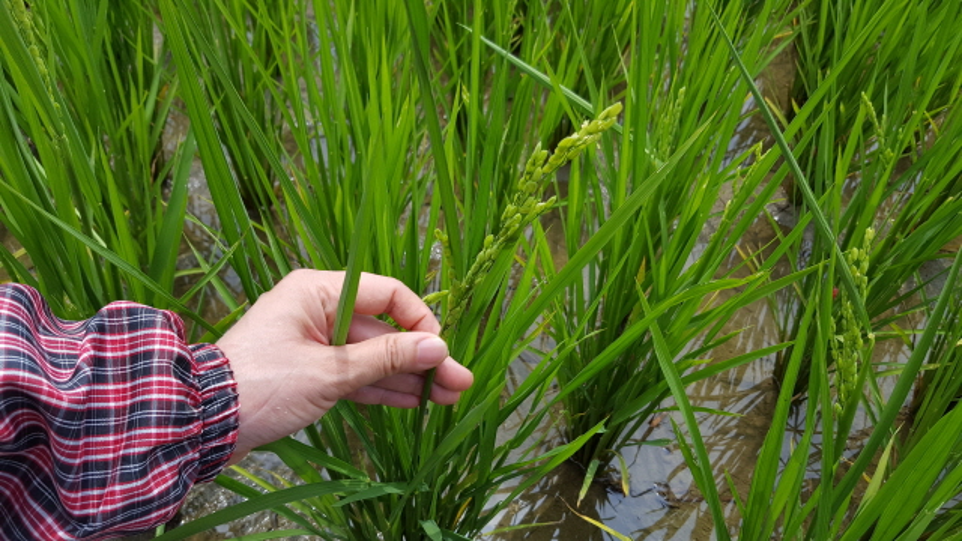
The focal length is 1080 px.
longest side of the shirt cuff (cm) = 8.0
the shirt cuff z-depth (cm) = 63.9
